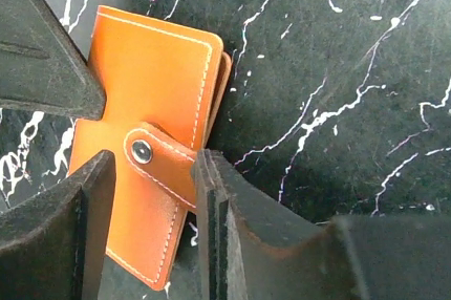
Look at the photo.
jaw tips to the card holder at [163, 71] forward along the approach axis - 3.1 centimetres
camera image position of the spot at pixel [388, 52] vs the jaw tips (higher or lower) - higher
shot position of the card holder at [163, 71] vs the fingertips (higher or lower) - higher
